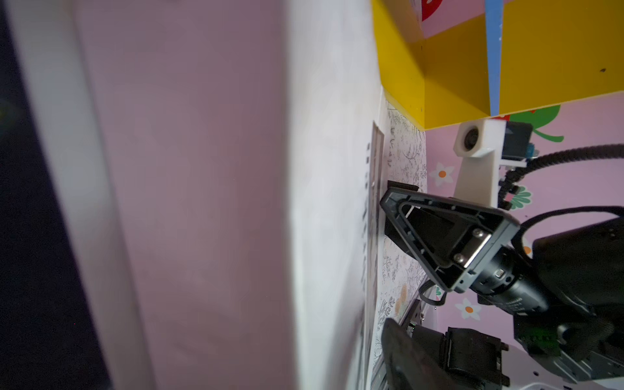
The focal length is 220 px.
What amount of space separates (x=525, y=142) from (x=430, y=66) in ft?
1.424

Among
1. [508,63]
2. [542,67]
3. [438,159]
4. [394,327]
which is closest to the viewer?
[394,327]

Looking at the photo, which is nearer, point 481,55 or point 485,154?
point 485,154

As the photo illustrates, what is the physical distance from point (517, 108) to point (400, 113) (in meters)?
0.219

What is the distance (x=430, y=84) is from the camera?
506 mm

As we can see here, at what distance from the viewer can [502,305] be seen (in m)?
0.205

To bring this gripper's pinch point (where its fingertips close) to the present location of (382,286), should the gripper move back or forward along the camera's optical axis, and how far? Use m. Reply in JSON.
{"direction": "forward", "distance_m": 0.266}

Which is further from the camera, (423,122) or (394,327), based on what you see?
(423,122)

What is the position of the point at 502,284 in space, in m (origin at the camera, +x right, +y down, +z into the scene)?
(0.181, 0.067, 0.196)

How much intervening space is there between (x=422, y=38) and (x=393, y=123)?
262 millimetres

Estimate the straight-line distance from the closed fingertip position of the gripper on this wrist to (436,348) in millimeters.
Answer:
436

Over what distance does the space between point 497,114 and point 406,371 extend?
0.552 meters

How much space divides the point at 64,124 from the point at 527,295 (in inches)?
12.81

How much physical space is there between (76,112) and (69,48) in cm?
2.2

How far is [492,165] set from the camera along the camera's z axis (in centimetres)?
17.4

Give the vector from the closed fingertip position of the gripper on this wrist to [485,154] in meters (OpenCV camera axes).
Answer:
(0.152, -0.090, 0.087)

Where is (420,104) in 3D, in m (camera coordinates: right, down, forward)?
(0.263, -0.209, 0.487)

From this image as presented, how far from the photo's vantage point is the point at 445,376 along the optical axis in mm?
64

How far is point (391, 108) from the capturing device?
0.387m

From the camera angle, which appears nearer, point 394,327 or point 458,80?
point 394,327

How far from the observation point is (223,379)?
0.339 feet

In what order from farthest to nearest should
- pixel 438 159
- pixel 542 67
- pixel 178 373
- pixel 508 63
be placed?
pixel 438 159 > pixel 508 63 > pixel 542 67 > pixel 178 373

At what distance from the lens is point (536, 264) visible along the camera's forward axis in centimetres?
19.3

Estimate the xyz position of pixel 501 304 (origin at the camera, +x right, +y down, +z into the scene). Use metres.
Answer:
(0.188, 0.087, 0.205)

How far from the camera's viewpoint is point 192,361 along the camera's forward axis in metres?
0.069

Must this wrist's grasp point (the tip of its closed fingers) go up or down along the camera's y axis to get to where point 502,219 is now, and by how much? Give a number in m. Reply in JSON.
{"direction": "up", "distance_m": 0.042}

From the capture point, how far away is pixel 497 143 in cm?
17.4
